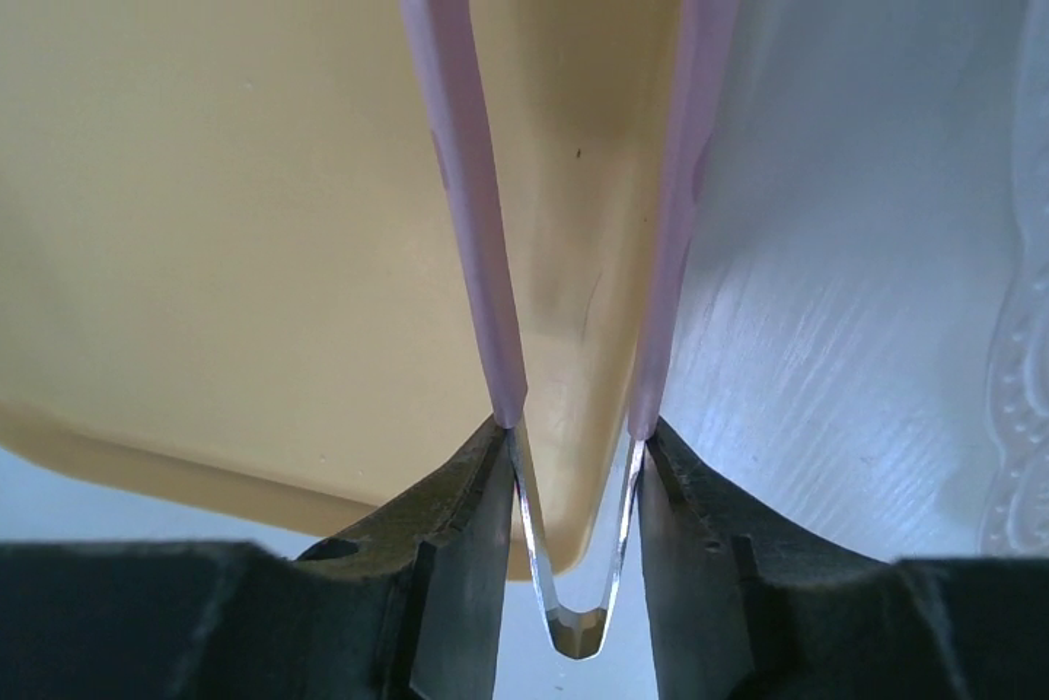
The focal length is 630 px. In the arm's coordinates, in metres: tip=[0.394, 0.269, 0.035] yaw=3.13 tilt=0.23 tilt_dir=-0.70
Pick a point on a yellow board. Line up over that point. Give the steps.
Yellow board: pixel (220, 343)
Where the gripper would land: (590, 366)
Error right in the image ≈ -0.110 m
Error up in the image ≈ -0.009 m (measured parallel to the ground, though from here the point appears above the landing spot)
Image right, in the arm's axes = (cos(yaw), sin(yaw)) = (cos(3.13), sin(3.13)) = (-1.000, 0.012)
Image up, in the arm's axes = (-sin(yaw), cos(yaw)) = (-0.012, -1.000)
Move = error right × image right + error up × image up = -0.110 × (-1.000, 0.012) + (-0.009) × (-0.012, -1.000) = (0.110, 0.008) m
Target = tip + move = (0.394, 0.269) + (0.110, 0.008) = (0.504, 0.277) m
Length of the move = √(0.110² + 0.008²) = 0.110 m
Lined up to begin with (within 0.02 m)? 0.110 ≥ 0.02, so no
